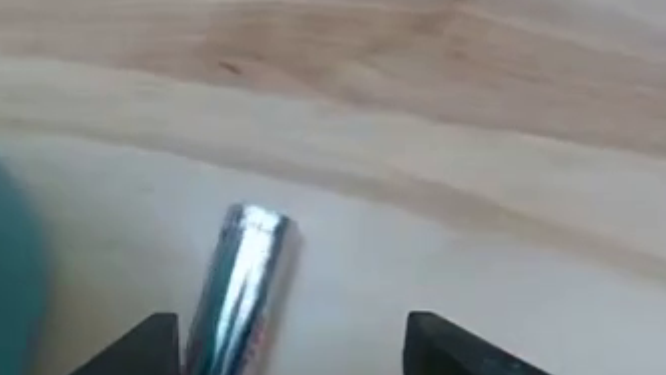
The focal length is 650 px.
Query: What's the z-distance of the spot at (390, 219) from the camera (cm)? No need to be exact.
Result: 13
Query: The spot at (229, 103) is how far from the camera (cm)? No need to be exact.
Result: 14
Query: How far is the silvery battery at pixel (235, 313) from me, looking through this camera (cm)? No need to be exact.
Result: 12
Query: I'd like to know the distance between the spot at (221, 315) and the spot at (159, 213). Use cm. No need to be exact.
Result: 3
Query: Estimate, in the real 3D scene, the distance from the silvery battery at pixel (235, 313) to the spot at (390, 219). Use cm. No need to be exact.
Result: 4
